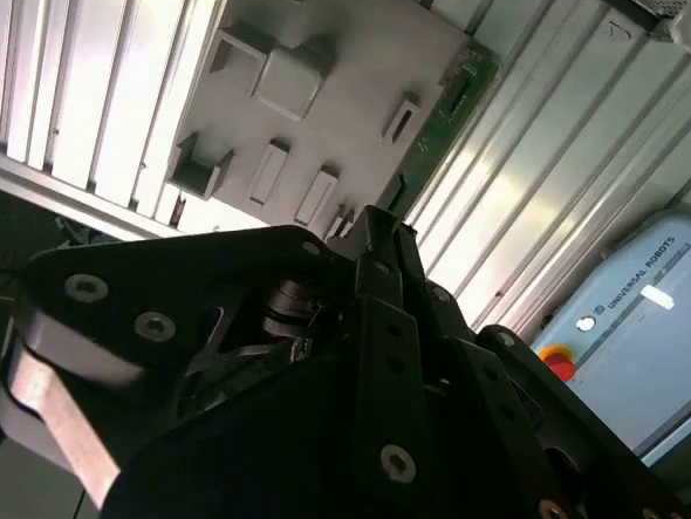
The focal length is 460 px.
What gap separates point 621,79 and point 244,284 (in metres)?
0.386

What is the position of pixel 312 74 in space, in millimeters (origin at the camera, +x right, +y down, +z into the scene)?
(-17, -94, 236)

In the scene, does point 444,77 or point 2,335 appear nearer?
point 444,77

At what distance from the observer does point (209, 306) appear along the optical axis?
9.1cm

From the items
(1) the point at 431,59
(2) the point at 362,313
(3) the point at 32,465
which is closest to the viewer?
(2) the point at 362,313

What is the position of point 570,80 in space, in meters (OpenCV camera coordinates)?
(0.179, -0.143, 0.365)

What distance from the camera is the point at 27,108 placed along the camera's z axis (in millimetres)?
398

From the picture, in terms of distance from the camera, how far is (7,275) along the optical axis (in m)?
1.459

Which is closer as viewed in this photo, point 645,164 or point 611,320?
point 645,164

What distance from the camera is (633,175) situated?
1.309 feet

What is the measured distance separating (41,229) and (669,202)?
1529mm

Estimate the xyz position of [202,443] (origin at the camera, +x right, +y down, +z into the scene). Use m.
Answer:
(-0.019, 0.024, 0.061)

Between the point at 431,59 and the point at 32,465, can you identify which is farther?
the point at 32,465

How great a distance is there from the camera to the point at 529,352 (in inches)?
4.70

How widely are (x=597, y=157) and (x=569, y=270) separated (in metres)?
0.112

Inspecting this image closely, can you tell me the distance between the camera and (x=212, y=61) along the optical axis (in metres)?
0.330

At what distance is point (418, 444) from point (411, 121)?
323 millimetres

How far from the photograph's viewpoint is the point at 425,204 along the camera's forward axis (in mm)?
423

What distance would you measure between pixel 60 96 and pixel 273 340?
1.290 ft

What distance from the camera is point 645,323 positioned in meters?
0.433

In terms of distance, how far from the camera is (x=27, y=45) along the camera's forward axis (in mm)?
373

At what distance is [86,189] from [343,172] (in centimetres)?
24.2

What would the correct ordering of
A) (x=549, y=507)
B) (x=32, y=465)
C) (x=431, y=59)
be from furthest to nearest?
(x=32, y=465) → (x=431, y=59) → (x=549, y=507)
